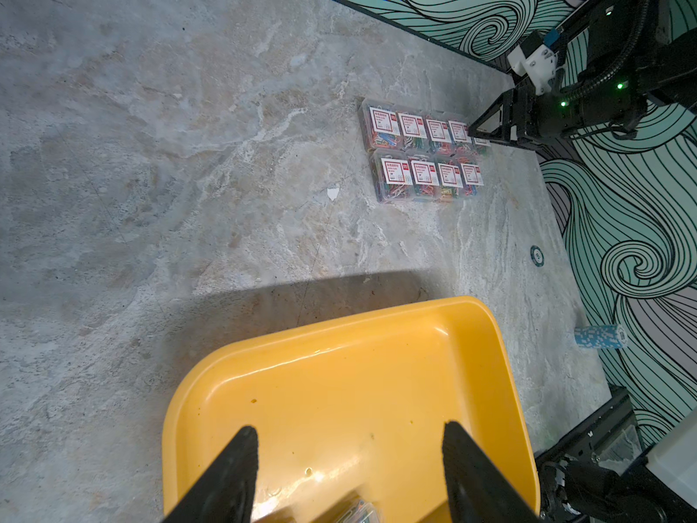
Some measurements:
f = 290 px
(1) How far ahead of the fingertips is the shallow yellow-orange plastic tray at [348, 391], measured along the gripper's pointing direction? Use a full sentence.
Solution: The fingertips would draw even with the shallow yellow-orange plastic tray after a forward move of 16.0cm.
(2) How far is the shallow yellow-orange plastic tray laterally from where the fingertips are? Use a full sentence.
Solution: Measured left/right from the fingertips, the shallow yellow-orange plastic tray sits 0.2cm to the left.
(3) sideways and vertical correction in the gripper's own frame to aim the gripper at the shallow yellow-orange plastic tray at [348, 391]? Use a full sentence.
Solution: Aligning the claw with the shallow yellow-orange plastic tray at [348, 391] in the tool frame takes 0.2cm to the left and 16.3cm down.
